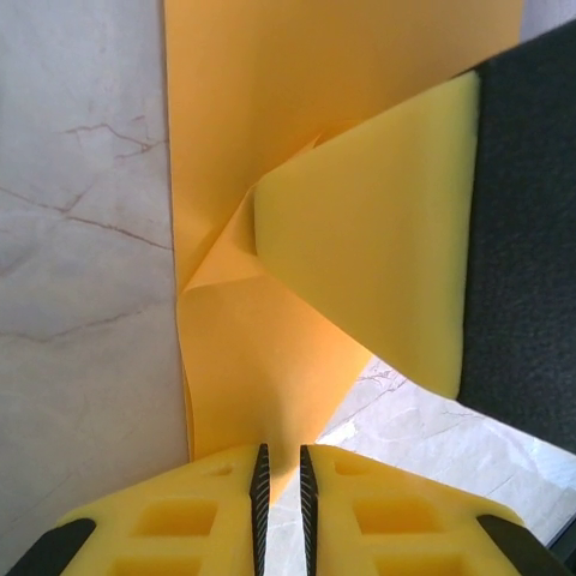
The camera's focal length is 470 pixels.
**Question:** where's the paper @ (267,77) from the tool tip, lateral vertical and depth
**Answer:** 0.3 centimeters left / 7.0 centimeters up / 1.4 centimeters forward

